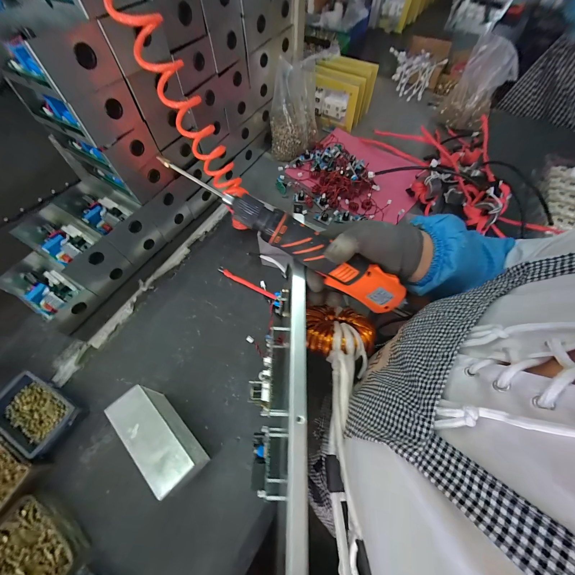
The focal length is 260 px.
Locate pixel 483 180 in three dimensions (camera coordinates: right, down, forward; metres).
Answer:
(0.594, -0.323, 0.775)

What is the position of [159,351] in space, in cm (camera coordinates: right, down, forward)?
(-28.6, 14.3, 57.2)

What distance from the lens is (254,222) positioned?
285mm

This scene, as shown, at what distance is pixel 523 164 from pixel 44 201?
5.880ft

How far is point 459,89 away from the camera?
3.047 ft

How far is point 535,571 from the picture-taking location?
4.11 inches

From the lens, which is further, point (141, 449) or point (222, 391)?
point (222, 391)

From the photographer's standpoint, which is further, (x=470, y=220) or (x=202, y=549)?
(x=470, y=220)

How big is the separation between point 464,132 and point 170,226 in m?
1.14

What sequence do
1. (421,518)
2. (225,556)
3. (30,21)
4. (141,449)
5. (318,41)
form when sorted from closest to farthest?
1. (421,518)
2. (141,449)
3. (225,556)
4. (30,21)
5. (318,41)

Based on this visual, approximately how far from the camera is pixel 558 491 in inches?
4.44

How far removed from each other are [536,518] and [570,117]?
1423 millimetres

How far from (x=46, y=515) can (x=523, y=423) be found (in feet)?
2.17

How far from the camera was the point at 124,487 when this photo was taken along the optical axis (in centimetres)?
46.3

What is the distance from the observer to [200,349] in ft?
1.88

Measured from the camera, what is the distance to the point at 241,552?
42.6cm

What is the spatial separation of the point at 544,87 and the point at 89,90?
1.30m

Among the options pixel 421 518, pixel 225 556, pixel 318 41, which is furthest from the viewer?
pixel 318 41

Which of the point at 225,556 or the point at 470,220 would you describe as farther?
the point at 470,220

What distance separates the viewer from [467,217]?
2.274 ft

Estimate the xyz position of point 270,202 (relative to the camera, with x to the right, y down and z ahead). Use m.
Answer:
(-0.054, -0.266, 0.799)

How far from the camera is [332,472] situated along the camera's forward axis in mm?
243

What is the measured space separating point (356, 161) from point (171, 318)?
2.452 feet
